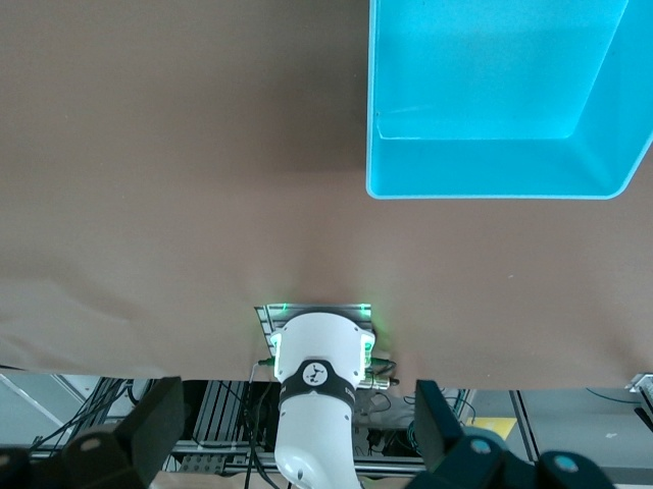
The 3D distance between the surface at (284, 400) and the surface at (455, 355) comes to 34.8 centimetres.
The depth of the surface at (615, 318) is 64.6 centimetres.
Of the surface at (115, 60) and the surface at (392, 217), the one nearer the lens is the surface at (115, 60).
